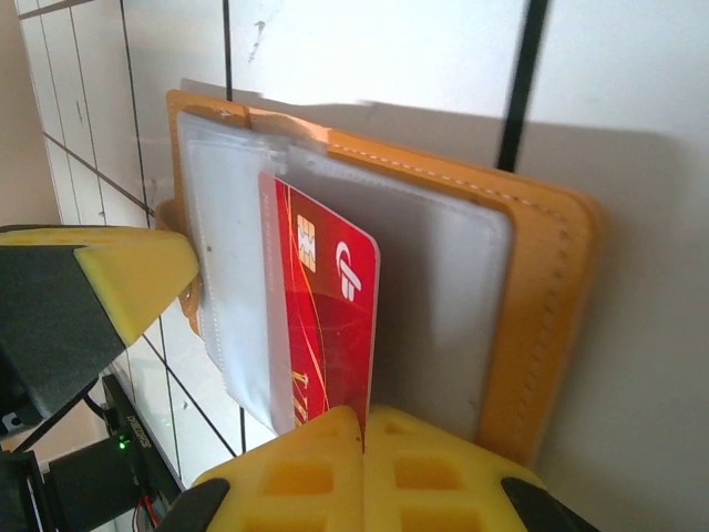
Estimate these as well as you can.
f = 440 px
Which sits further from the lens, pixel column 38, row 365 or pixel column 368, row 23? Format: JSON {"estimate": "pixel column 38, row 365"}
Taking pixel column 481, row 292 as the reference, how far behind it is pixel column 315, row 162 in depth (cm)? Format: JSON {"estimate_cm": 2.8}
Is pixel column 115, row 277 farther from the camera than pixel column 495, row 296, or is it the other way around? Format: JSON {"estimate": "pixel column 115, row 277"}
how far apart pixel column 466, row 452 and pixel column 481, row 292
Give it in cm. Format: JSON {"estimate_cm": 2.6}
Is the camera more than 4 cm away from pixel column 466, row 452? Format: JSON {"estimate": true}
